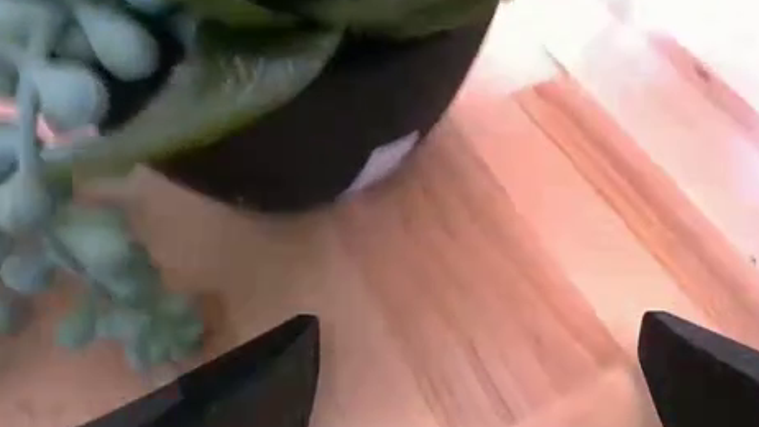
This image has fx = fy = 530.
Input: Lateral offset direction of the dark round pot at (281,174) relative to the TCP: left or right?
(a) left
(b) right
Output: (a) left
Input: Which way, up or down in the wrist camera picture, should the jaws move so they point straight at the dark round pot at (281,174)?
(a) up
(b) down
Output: (a) up
